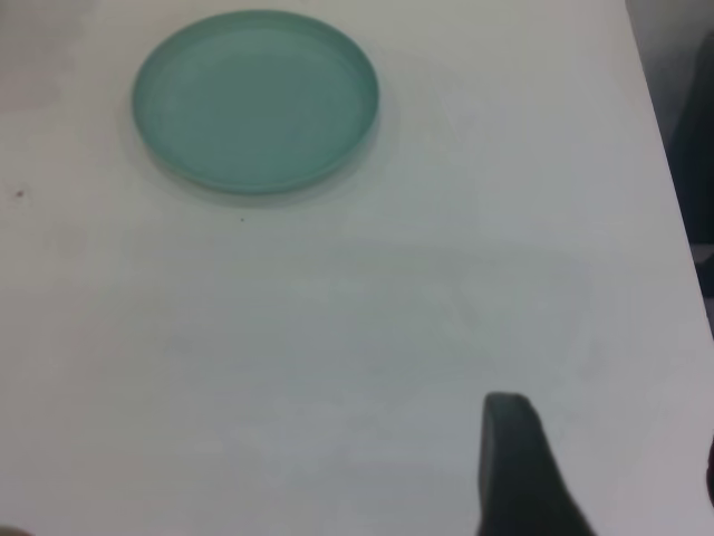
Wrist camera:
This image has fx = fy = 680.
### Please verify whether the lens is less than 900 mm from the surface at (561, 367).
Yes

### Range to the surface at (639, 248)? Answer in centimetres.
That's 52.0 cm.

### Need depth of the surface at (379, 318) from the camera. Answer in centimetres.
About 48.3 cm from the camera.

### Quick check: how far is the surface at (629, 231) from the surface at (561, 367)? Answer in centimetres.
Close to 13.5 cm.

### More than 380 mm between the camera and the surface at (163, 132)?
Yes

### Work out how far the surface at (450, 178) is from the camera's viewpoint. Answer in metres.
Roughly 0.550 m from the viewpoint.

